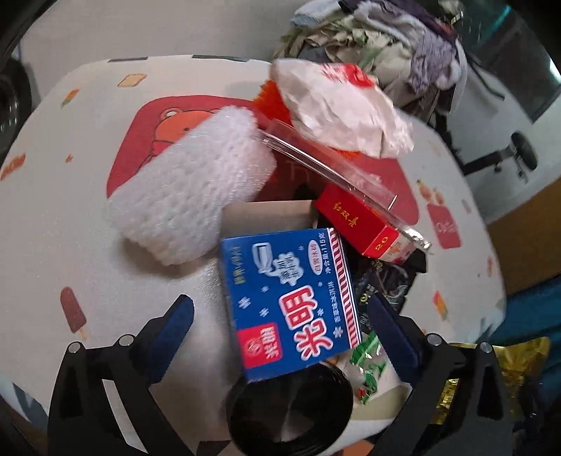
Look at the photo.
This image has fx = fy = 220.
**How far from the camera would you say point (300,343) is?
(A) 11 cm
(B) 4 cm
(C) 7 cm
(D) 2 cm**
A

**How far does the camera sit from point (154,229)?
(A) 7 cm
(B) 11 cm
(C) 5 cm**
B

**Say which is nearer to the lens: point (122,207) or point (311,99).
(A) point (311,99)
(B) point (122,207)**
B

